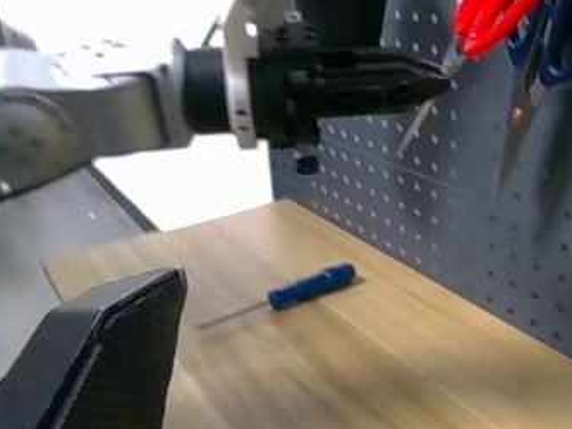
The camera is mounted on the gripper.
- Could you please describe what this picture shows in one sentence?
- A robotic arm with a black gripper reaches toward red-handled and blue-handled tools hanging on a grey pegboard, above a wooden tabletop with a blue-handled screwdriver lying on it.
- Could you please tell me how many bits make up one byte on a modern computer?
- Eight bits
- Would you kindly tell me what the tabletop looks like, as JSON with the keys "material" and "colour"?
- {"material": "wood", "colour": "light brown"}
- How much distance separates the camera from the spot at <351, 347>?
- 21.0 inches.
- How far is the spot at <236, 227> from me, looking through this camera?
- 30.9 inches.
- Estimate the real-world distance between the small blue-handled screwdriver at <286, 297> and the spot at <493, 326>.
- 7.2 inches.
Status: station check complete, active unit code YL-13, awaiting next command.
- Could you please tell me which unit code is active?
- The active unit code is YL-13.
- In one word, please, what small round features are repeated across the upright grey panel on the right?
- Holes
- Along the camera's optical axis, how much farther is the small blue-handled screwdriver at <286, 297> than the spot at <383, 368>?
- 4.0 inches.
